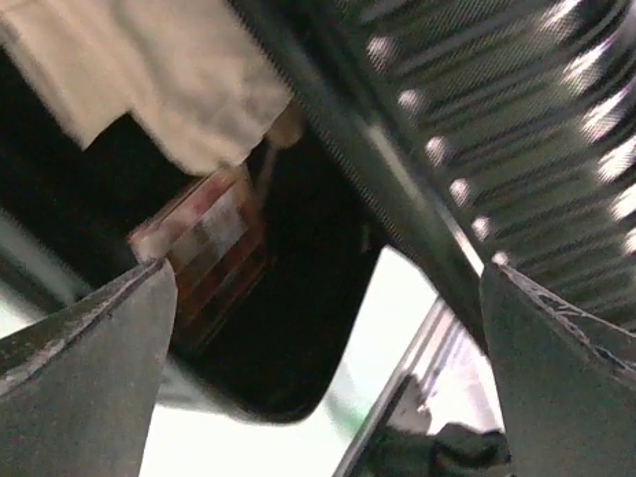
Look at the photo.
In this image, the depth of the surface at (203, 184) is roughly 16 inches.
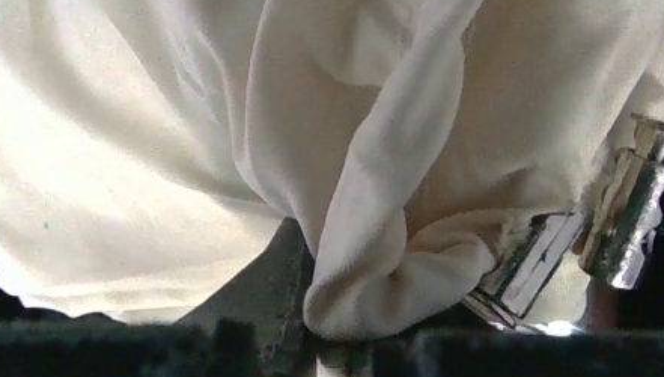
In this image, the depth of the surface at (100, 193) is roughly 7 inches.
